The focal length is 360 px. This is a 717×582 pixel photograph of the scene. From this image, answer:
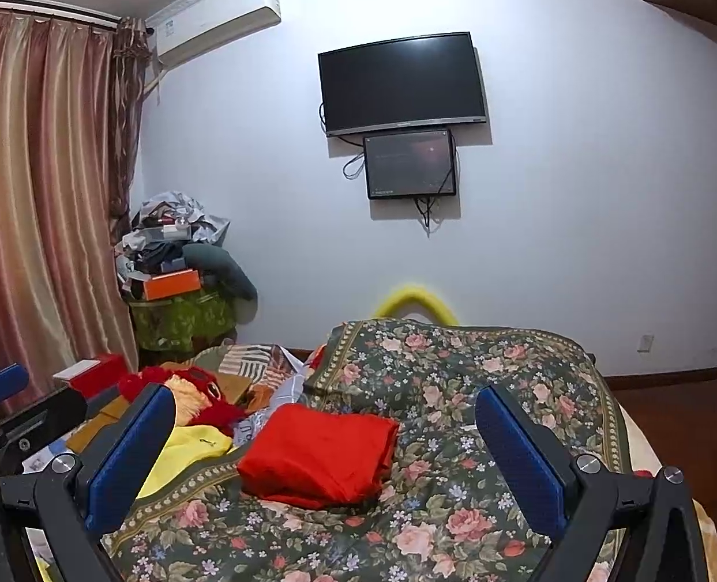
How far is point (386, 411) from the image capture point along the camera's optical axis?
0.744 m

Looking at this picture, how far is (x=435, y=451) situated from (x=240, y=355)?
89.4cm

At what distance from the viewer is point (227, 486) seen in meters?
0.495

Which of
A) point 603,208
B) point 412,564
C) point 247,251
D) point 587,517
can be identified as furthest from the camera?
point 247,251

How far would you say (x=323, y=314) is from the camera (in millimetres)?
1836

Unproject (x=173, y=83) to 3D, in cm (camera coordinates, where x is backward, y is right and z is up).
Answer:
(-175.3, -114.0, 132.8)

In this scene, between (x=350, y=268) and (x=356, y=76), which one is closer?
(x=356, y=76)

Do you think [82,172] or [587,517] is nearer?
[587,517]

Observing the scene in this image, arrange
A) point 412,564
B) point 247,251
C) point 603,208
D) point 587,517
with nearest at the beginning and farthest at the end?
point 587,517 → point 412,564 → point 603,208 → point 247,251

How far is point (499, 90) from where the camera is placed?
4.308ft

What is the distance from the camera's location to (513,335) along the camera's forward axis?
90.4 centimetres

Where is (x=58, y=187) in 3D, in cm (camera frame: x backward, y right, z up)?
(-130.3, -154.2, 54.6)

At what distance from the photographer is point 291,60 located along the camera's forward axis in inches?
60.42

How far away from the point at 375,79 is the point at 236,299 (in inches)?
55.10

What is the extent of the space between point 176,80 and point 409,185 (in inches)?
64.15

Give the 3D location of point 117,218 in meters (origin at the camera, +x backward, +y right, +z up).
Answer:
(-1.794, -1.466, 0.449)

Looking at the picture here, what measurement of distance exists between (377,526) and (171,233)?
1707 millimetres

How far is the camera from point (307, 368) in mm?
855

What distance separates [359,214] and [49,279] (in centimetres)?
160.8

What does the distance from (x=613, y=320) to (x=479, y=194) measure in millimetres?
905

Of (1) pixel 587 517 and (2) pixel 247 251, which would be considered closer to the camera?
(1) pixel 587 517

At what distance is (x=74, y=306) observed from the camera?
4.627ft

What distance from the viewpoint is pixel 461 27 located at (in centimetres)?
126.9
